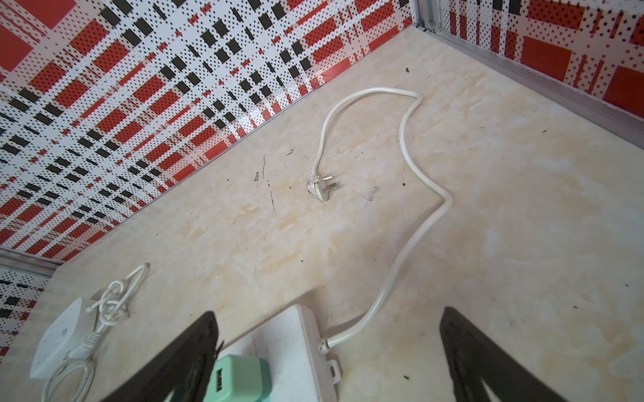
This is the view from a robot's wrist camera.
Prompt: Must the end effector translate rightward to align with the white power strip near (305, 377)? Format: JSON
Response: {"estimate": false}

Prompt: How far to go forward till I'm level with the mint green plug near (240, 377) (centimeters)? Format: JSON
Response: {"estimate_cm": 2.8}

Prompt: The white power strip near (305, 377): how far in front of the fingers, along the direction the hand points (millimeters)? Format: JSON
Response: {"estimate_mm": 37}

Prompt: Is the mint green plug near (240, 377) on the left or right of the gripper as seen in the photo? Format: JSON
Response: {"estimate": "left"}

